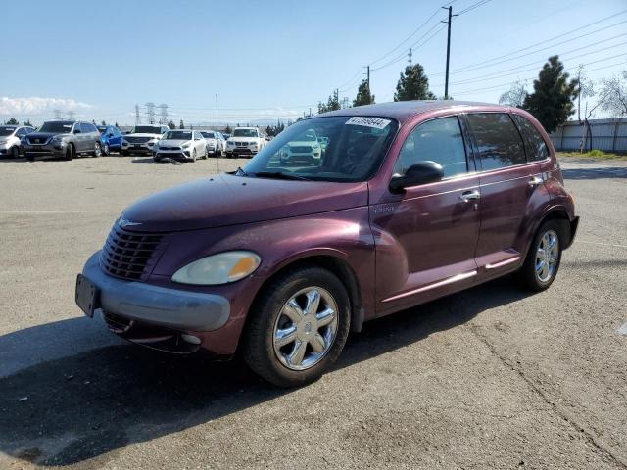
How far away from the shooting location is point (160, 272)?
3012mm

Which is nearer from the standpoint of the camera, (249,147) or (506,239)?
(506,239)

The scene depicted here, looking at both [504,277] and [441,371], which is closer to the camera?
[441,371]

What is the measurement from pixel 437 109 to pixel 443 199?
2.68 ft

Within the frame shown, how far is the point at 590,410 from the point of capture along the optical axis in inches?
121

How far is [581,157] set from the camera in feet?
125

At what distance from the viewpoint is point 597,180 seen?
18.4m

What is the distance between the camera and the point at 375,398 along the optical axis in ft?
10.5

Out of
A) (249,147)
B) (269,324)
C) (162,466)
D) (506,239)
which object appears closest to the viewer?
(162,466)

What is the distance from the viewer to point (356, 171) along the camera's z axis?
3793 millimetres

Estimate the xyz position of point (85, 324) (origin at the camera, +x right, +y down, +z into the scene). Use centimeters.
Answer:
(-189, 74, 430)

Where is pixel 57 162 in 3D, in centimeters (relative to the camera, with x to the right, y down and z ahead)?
(-1154, -329, 2339)

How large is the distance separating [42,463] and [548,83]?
5774 centimetres

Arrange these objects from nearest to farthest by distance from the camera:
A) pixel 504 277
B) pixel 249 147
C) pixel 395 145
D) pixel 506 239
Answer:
pixel 395 145 < pixel 506 239 < pixel 504 277 < pixel 249 147

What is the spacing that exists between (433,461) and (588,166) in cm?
2834

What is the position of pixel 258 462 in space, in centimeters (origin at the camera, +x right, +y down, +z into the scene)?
(-28, 113, 258)

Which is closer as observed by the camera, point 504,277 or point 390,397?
point 390,397

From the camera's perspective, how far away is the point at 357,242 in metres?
3.44

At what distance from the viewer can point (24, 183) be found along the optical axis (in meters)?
14.6

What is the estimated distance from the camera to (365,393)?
10.7ft

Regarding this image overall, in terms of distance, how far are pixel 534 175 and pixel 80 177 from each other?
595 inches

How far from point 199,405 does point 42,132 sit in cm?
2426

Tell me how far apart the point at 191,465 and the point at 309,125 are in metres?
3.01
